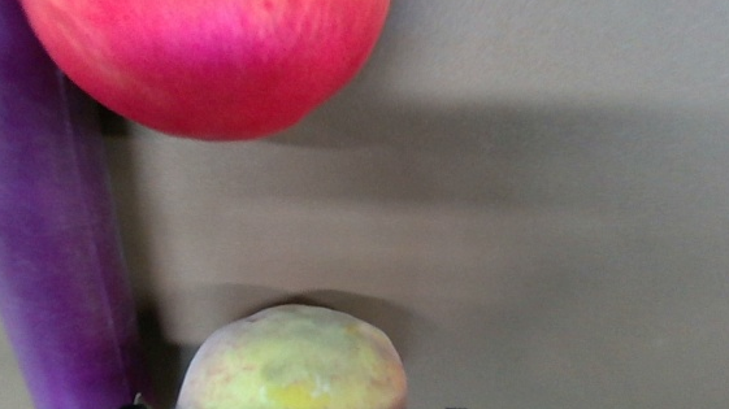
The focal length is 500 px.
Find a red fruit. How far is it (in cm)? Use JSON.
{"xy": [207, 30], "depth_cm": 8.1}
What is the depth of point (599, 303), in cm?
17.0
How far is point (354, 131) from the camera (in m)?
0.15
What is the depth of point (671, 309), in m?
0.17
